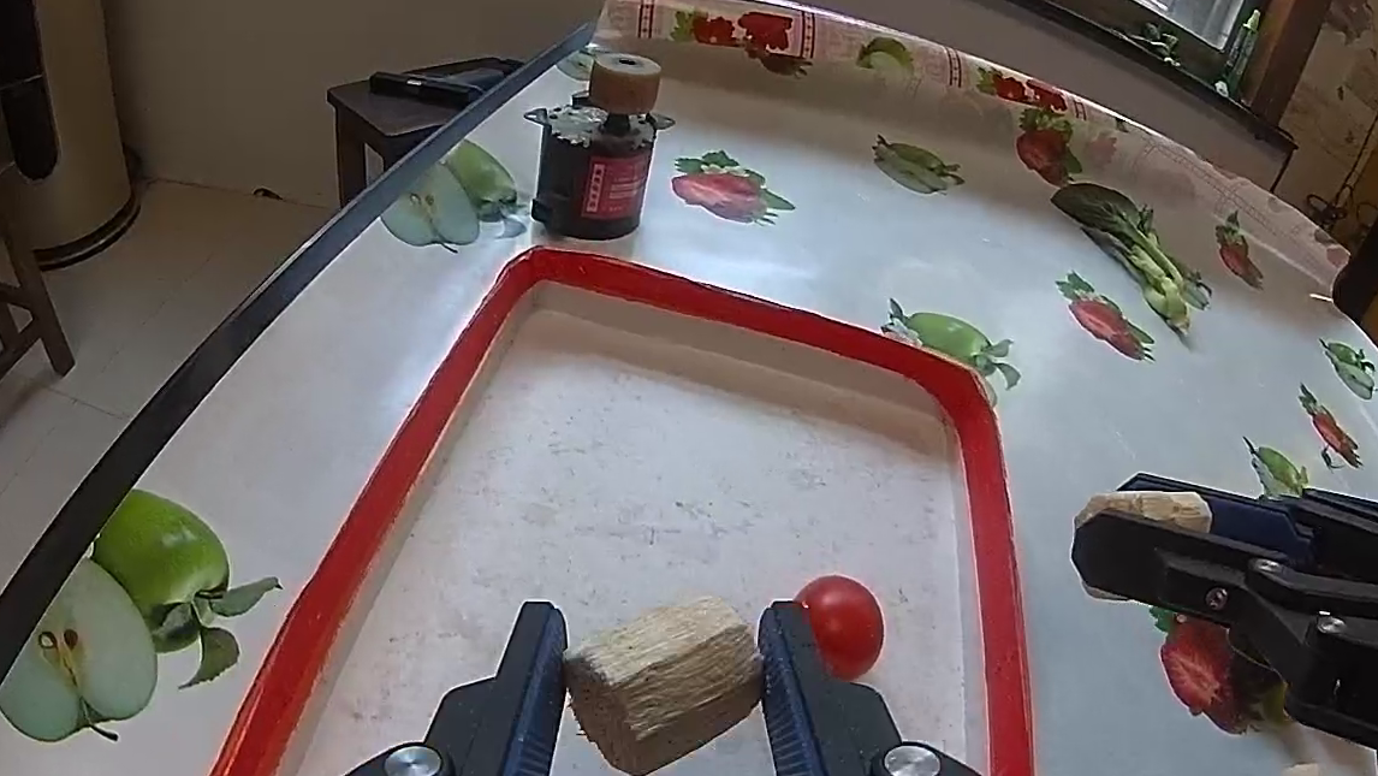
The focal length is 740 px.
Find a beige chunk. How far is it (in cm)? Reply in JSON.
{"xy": [652, 687], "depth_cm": 11.0}
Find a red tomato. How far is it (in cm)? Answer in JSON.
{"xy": [847, 617], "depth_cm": 20.9}
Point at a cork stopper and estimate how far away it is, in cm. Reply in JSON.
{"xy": [625, 84], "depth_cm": 32.5}
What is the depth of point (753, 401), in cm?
30.6
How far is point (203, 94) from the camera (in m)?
1.483
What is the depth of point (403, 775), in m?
0.078
